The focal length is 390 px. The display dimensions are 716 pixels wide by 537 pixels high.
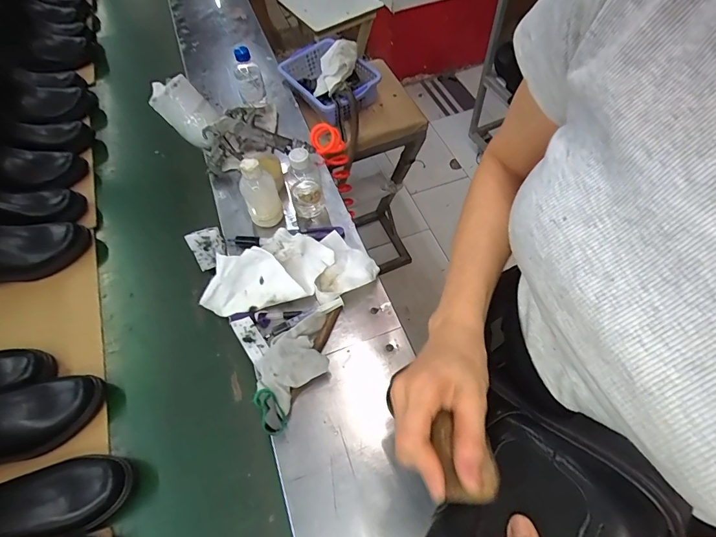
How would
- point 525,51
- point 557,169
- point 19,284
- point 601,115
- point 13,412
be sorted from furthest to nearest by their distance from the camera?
point 19,284, point 13,412, point 525,51, point 557,169, point 601,115

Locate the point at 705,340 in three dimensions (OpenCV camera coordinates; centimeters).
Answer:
(14.8, 3.1, 16.5)

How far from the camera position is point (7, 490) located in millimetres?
481

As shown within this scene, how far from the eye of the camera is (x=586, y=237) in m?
0.211

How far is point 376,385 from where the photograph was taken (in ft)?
1.812

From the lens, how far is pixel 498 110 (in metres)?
1.842

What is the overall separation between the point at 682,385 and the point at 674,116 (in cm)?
12.0

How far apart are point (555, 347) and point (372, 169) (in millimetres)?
1142

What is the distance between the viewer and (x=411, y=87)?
7.140ft

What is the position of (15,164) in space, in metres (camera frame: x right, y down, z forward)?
(-0.699, -0.212, 0.789)

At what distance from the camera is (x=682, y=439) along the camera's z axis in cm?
17.0

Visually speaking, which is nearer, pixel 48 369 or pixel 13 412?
pixel 13 412

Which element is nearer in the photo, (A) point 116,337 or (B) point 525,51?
(B) point 525,51

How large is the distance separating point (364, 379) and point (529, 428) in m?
0.298

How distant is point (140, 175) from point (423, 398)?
923 millimetres

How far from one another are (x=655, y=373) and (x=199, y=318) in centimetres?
63.4

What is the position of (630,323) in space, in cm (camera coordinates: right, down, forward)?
(13.4, 2.7, 18.9)

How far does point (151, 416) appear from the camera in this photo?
1.919 feet

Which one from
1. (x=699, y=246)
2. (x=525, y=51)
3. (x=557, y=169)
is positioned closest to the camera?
(x=699, y=246)

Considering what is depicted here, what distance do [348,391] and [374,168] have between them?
96.7cm

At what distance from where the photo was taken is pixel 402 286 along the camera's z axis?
5.048 ft

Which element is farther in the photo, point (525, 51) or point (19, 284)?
point (19, 284)

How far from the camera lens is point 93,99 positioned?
3.326ft
